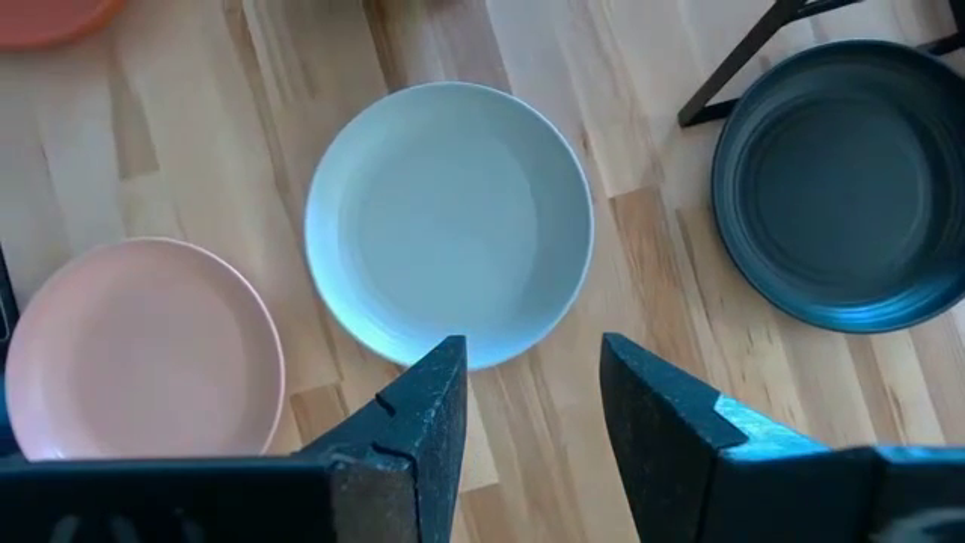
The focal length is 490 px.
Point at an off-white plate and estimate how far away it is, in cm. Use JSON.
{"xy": [450, 223], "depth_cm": 35.8}
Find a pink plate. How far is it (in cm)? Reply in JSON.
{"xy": [143, 350], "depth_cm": 36.3}
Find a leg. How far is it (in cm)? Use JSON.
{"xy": [736, 62], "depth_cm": 26.4}
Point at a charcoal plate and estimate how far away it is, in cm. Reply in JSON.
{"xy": [842, 184], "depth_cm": 34.5}
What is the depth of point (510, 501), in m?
0.354
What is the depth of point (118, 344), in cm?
36.4
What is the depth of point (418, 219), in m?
0.358
